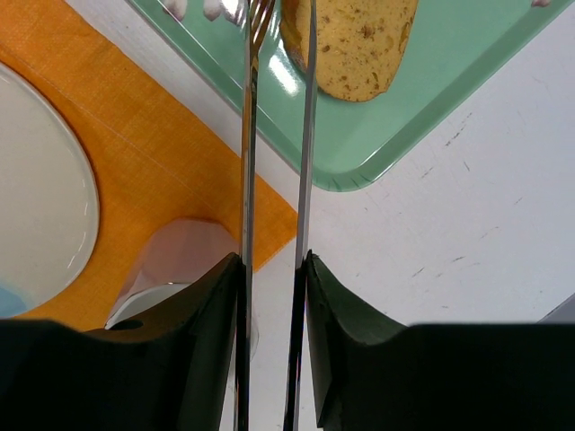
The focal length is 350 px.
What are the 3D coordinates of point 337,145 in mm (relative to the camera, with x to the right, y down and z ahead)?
(39, -59, 278)

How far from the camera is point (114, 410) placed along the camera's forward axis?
4.8 cm

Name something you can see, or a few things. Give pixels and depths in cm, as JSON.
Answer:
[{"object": "bread", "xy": [359, 45], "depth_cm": 22.6}, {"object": "tray", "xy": [423, 118], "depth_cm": 27.8}]

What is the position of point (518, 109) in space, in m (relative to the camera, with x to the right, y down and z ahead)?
(0.199, -0.096, 0.299)

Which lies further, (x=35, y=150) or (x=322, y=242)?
(x=322, y=242)

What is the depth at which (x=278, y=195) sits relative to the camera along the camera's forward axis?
28.2 cm

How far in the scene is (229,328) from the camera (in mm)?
116

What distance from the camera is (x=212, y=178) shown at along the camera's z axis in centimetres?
26.7

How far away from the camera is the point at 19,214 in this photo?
248 mm

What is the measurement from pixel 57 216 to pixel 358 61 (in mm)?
237

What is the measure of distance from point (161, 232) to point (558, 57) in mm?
347

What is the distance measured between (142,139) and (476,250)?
0.328 m

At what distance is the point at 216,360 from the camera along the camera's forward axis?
0.096 m

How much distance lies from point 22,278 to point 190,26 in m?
0.224

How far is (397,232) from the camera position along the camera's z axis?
1.077ft

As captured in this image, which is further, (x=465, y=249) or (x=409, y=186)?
(x=465, y=249)

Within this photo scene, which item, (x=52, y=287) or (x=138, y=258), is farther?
(x=52, y=287)

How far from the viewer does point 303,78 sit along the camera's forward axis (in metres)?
0.252
